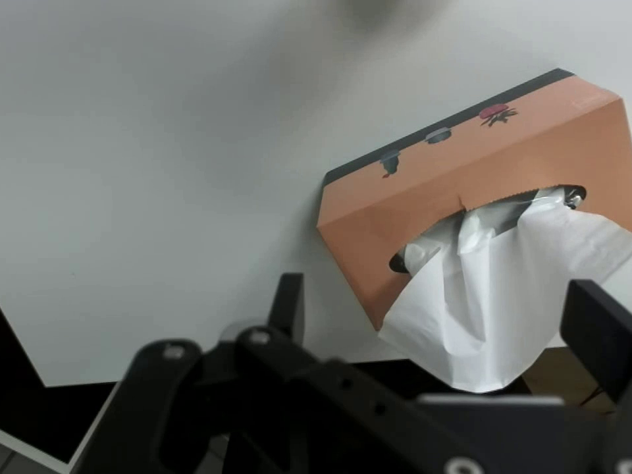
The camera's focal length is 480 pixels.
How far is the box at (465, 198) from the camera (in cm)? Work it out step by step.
Real size: about 23.5 cm
Edge pixels: (328, 248), (631, 140)
Size in pixels = sqrt((631 - 328)^2 + (248 - 140)^2) = 322 px
Distance = focal length * real size / size in pixels = 480 * 23.5 / 322 = 35.0 cm
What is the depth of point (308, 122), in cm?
47.1
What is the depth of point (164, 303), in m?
0.583
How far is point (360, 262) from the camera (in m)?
0.399
